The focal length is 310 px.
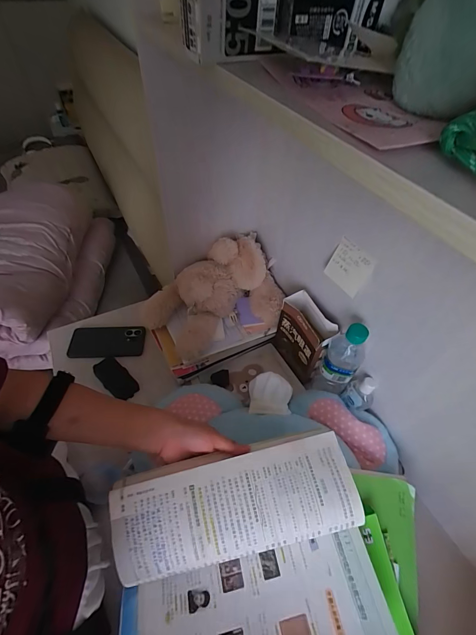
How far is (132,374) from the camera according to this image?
67.7 centimetres

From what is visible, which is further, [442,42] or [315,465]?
[315,465]

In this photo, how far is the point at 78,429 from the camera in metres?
0.388

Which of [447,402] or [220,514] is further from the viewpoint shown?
[447,402]

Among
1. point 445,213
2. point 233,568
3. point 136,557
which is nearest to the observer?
point 445,213

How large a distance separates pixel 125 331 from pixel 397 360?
57.5 centimetres

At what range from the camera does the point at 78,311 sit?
104.8 centimetres

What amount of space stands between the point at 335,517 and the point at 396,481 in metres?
0.162

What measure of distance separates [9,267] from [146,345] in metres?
0.541

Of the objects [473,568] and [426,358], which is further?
[473,568]

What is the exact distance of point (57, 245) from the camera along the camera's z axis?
3.395 feet

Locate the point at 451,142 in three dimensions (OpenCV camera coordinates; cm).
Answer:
(10.1, -8.3, 14.8)

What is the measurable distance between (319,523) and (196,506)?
0.491 feet

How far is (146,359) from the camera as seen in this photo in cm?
70.7

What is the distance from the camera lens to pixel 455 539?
0.502 metres

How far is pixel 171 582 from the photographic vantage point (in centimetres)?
40.2

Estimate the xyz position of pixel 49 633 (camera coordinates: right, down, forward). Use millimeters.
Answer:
(-183, 305, 304)

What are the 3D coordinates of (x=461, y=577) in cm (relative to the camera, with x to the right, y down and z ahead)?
(36.8, 42.6, 51.7)

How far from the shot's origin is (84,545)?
386 millimetres

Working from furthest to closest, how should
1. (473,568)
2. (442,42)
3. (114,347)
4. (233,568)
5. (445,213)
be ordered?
(114,347)
(473,568)
(233,568)
(442,42)
(445,213)

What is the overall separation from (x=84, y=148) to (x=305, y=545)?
2054mm

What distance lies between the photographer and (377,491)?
475 mm

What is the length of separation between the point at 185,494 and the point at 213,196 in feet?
3.094
